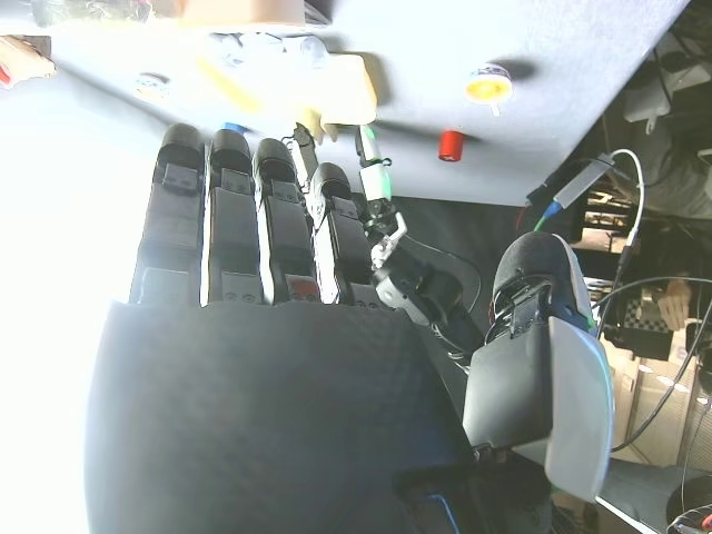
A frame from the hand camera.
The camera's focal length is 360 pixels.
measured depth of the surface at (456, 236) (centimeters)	84
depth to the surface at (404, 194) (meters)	0.85
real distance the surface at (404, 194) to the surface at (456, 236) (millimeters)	160
